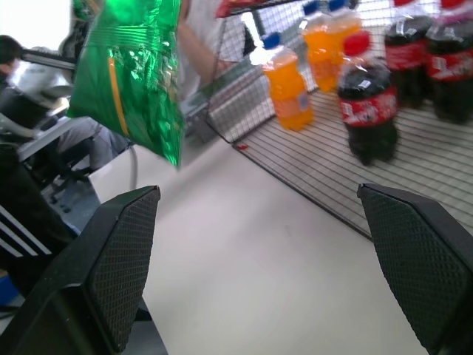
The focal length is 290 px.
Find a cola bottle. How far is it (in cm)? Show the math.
Pixel: (366, 90)
Edge pixels: (354, 34), (380, 159)
Apparent size = √((380 − 354)² + (159 − 34)²) = 128 px
Real size ≈ 15.1 cm
Distance = focal length × real size / apparent size = 290 × 15.1 / 128 = 34.2 cm
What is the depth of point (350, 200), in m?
0.345
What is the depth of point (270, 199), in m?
0.401
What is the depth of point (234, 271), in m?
0.334
